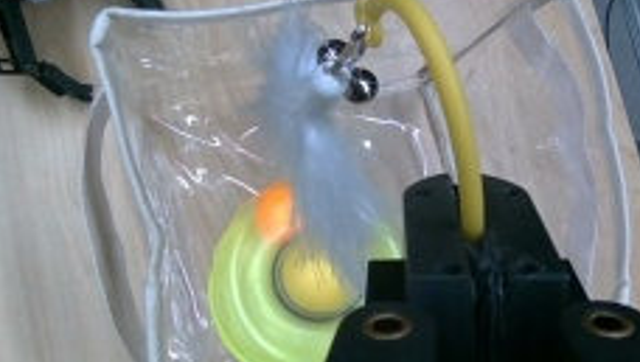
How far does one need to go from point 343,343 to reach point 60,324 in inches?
16.74

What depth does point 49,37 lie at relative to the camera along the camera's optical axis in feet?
1.569

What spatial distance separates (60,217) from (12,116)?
0.080 metres

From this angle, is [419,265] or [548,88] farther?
[548,88]

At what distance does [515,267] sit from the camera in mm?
79

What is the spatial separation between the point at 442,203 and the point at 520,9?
28.5cm

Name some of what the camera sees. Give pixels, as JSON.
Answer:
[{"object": "disc toy", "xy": [245, 296]}, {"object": "wand", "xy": [447, 96]}, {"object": "feather", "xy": [301, 141]}]

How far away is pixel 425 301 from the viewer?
0.259 ft

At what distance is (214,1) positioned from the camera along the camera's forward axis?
0.502 meters

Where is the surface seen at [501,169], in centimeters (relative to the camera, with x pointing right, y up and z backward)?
(15.6, 1.0, -51.0)

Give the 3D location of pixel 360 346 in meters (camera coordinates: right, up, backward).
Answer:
(0.005, -0.018, -0.068)

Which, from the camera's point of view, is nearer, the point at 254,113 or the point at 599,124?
the point at 599,124

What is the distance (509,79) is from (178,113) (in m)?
0.279

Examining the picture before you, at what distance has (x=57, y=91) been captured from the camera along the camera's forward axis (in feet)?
1.478

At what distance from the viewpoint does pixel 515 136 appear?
517 millimetres

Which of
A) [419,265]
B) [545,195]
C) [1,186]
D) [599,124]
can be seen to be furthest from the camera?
[545,195]

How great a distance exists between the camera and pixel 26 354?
17.38 inches

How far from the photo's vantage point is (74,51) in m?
0.480
